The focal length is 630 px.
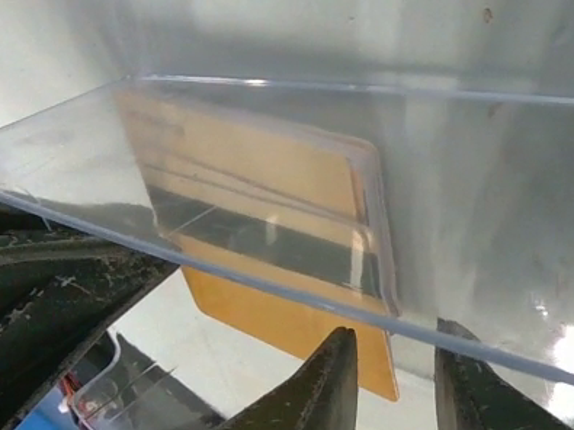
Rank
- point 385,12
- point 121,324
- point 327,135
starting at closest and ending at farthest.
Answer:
point 385,12
point 327,135
point 121,324

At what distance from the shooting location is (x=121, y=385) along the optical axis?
391 millimetres

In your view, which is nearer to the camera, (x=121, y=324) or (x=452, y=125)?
(x=452, y=125)

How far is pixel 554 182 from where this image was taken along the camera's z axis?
0.369ft

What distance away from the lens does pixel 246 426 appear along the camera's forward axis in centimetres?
8.7

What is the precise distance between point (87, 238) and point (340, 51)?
9.3 centimetres

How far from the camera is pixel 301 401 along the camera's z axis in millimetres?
95

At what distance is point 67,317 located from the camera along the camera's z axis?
19.1cm

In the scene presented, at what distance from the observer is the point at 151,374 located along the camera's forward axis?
1.141 feet

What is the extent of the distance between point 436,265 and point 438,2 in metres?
0.061

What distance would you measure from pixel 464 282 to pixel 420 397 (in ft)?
0.179

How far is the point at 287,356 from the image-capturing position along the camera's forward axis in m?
0.227

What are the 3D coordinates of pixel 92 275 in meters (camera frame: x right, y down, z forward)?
(-0.055, 0.018, 0.190)

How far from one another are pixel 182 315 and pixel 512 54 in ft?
0.662

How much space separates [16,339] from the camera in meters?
0.185

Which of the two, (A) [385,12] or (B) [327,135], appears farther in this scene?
(B) [327,135]

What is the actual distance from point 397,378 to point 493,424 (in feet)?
0.336

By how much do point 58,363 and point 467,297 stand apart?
12.0 centimetres

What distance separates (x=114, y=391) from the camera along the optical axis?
402 millimetres

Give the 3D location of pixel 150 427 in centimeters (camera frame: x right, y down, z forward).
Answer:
(-8.3, 13.1, 39.5)

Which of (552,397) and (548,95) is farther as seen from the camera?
(552,397)

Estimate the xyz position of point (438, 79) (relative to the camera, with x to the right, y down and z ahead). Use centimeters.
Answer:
(2.9, -2.6, 12.0)

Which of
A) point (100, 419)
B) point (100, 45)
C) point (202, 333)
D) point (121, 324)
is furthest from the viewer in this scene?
point (100, 419)
